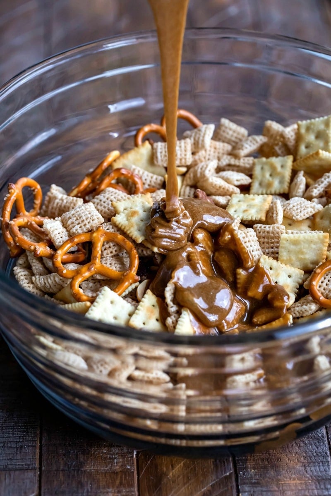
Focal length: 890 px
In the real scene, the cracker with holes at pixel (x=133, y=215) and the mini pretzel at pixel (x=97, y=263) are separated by 0.036 meters, point to point.
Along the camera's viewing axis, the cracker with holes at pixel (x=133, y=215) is 0.482 meters out.
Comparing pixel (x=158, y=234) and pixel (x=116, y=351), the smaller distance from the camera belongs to pixel (x=116, y=351).
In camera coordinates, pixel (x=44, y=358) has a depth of 0.423 meters.
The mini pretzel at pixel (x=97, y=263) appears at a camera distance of 0.464 meters.
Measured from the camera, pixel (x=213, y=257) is 0.472 meters away.
